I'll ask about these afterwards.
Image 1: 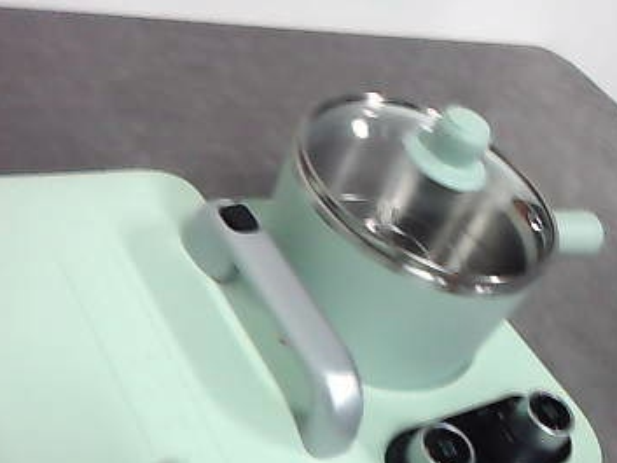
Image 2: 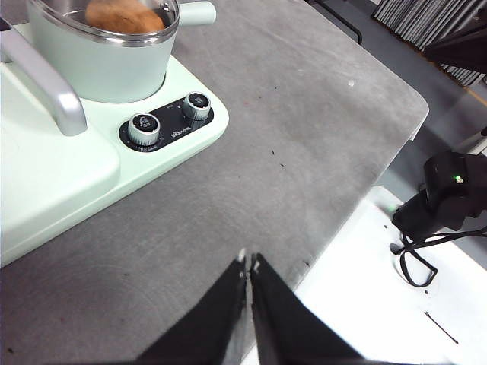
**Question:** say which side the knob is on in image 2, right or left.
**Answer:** left

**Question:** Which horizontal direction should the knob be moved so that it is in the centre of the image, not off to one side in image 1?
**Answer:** left

